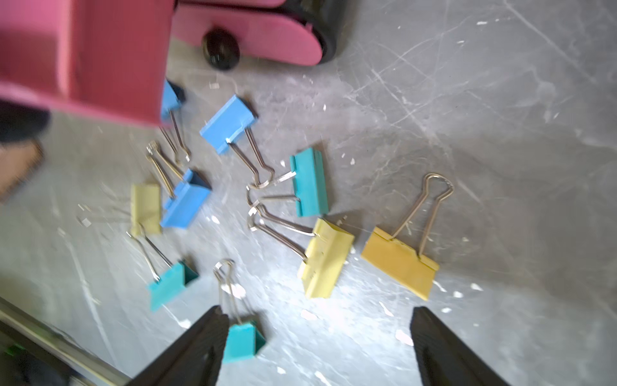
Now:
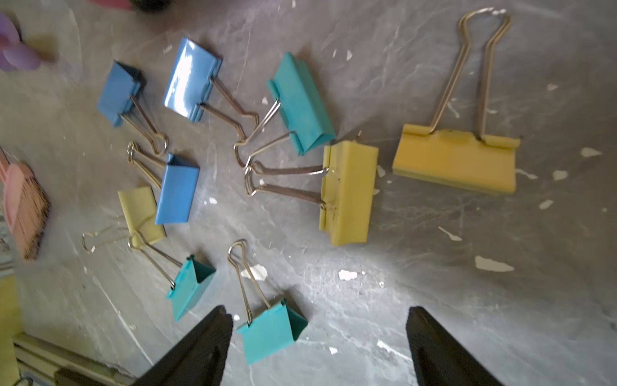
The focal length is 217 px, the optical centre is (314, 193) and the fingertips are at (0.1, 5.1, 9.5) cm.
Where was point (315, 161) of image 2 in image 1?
[308, 224]
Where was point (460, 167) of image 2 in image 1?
[401, 271]
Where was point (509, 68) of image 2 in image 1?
[445, 217]
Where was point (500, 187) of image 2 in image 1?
[421, 291]
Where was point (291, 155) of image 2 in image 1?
[291, 211]
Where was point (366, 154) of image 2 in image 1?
[345, 239]
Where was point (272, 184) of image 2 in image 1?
[270, 227]
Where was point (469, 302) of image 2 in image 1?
[386, 360]
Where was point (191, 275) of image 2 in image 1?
[179, 276]
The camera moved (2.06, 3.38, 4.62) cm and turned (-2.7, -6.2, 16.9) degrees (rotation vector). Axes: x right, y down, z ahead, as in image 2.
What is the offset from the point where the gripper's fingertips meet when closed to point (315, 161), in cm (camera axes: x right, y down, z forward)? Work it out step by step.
Same point in image 1: (308, 224)
Lens distortion: small, but non-square pixels can throw off triangulation
Estimated depth: about 14.7 cm
Right of the camera: about 0.1 cm
Down from the camera: about -2.0 cm
Offset = (right, down, depth) - fingertips = (0.1, -2.0, 14.7) - (0.1, 5.1, 9.5) = (0.0, -7.1, 5.2) cm
If I closed now, would that point be between the fingertips? no
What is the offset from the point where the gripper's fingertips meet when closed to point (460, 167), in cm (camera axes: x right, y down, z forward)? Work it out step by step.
Same point in image 1: (401, 271)
Lens distortion: small, but non-square pixels can throw off triangulation
Estimated depth: about 10.3 cm
Right of the camera = (x - centre x) * depth / focal length = (460 - 314) * 10.3 / 217 = 6.9 cm
Down from the camera = (y - centre y) * depth / focal length = (167 - 193) * 10.3 / 217 = -1.2 cm
Offset = (right, down, depth) - fingertips = (6.9, -1.2, 10.3) - (0.1, 5.1, 9.5) = (6.8, -6.3, 0.8) cm
If I closed now, would that point be between the fingertips? no
